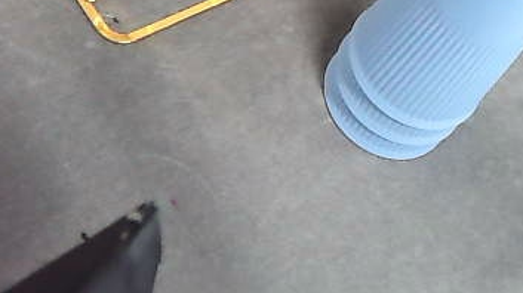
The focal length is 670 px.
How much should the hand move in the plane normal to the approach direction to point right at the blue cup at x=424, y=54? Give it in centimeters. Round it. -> right by 3 centimeters / down by 4 centimeters
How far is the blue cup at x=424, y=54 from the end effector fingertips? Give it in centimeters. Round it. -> 21 centimeters
